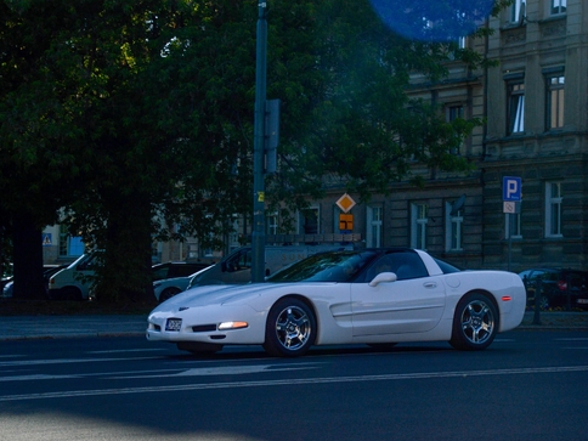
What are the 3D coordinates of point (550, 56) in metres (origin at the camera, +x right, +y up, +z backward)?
(9.28, 5.92, -44.08)

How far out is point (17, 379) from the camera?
10.7 metres

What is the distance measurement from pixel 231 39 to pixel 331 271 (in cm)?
1507

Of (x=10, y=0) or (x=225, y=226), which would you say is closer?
(x=10, y=0)

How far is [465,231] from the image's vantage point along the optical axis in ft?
156

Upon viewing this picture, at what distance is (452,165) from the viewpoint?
99.4 feet

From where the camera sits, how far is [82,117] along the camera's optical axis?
2938 centimetres

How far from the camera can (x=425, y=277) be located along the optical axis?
14.5 meters

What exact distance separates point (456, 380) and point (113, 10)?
2139 centimetres

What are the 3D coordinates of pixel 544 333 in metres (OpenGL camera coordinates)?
(4.70, -2.12, -22.89)

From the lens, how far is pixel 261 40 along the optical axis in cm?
2344

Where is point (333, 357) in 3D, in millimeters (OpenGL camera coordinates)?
(437, -1519, -13450)

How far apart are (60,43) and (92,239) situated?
6593 mm

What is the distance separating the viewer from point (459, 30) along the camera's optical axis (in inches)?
1224

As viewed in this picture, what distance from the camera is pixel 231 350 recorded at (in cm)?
1518

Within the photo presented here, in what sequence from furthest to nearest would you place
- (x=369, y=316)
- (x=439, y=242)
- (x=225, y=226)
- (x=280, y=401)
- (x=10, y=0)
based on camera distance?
(x=439, y=242) > (x=225, y=226) > (x=10, y=0) > (x=369, y=316) > (x=280, y=401)

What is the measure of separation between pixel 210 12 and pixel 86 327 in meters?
10.6

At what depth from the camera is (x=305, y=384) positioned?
33.6 ft

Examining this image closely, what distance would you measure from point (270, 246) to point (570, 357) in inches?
706

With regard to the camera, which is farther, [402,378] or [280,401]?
[402,378]

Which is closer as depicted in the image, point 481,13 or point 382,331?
point 382,331

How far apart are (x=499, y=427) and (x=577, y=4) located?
3705cm

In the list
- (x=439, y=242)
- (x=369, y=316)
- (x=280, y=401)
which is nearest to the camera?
(x=280, y=401)
